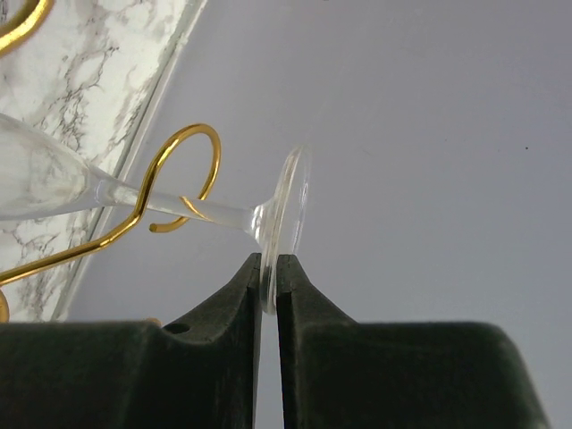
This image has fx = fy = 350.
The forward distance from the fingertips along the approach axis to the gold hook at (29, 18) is 11 inches.
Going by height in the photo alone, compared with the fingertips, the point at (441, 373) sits lower.
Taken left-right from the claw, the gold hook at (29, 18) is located 9 inches to the left.
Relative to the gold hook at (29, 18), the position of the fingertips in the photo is lower.
